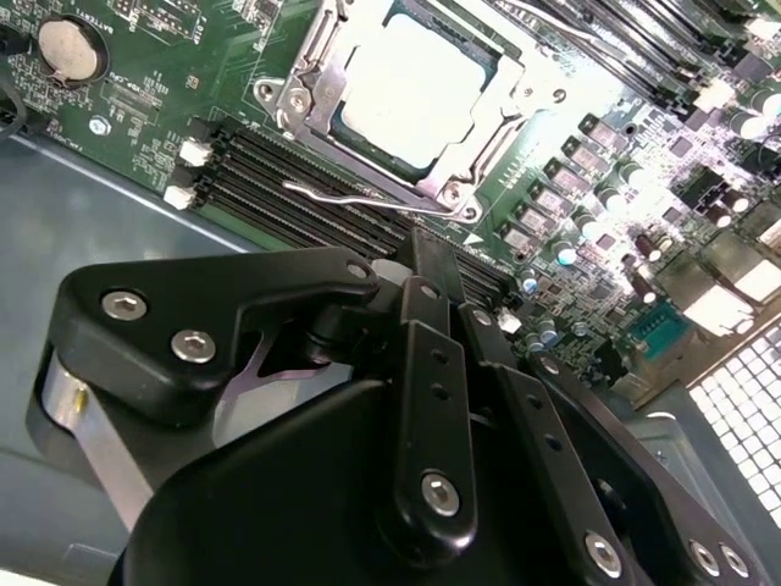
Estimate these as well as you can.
Operator: Before the grasp: does the cpu fit within a 0.71 in grip aperture?
Robot: No
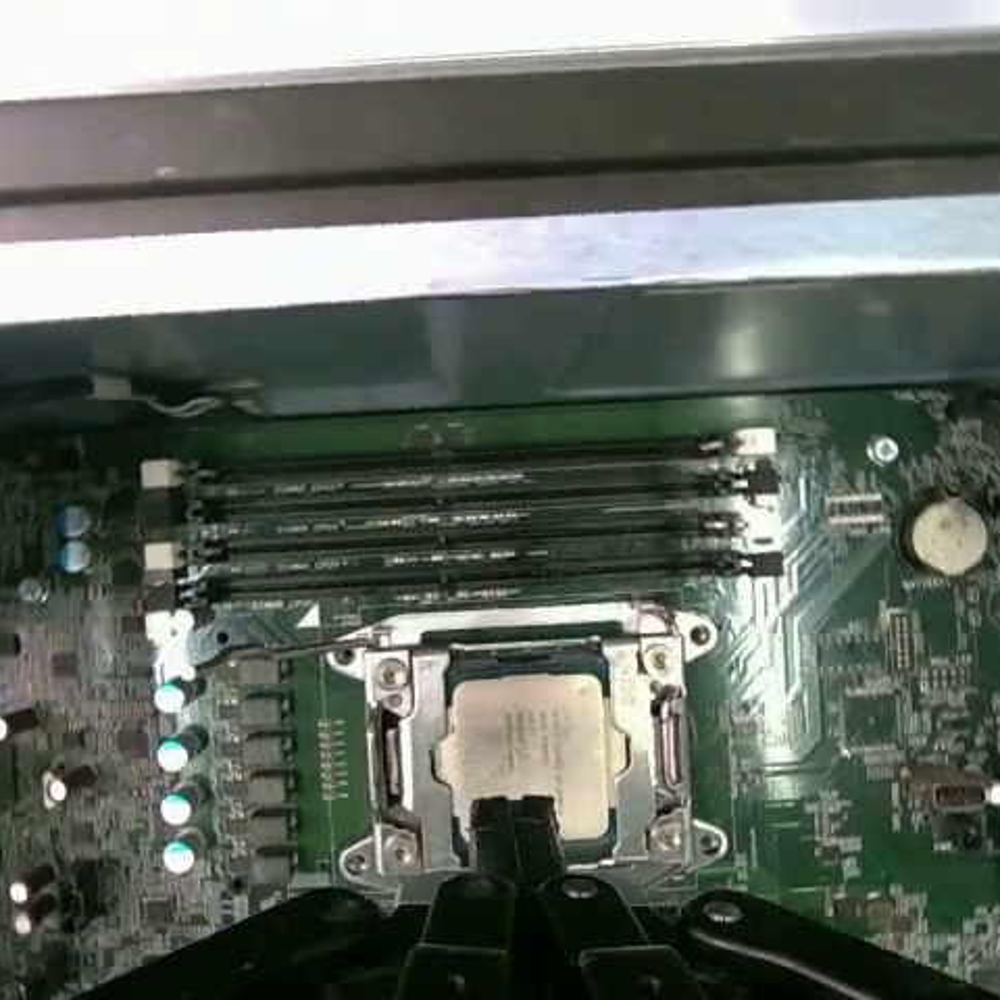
Operator: Before the grasp: does the round silvery disc fit within a 0.4 in grip aperture?
Robot: No
